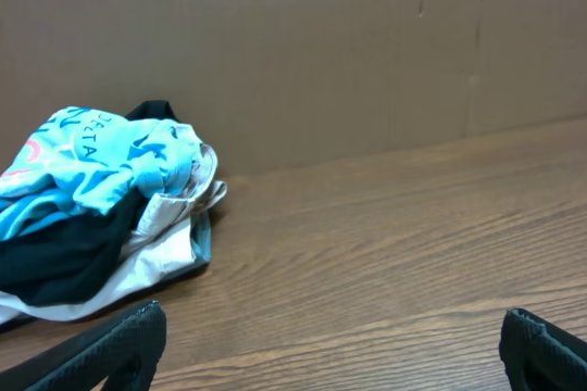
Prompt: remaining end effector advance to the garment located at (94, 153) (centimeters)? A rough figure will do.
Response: approx. 31 centimeters

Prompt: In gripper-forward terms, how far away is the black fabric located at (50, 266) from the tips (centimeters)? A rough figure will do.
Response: approx. 17 centimeters

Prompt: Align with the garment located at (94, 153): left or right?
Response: left

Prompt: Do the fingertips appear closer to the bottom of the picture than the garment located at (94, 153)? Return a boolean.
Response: true

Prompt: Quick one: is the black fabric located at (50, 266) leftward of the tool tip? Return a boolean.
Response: true

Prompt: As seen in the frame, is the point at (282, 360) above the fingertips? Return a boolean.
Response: false

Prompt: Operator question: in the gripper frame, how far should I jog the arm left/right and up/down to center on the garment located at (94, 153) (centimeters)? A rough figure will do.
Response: 27 centimeters to the left, 6 centimeters down

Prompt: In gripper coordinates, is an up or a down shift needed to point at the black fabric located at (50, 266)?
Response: down

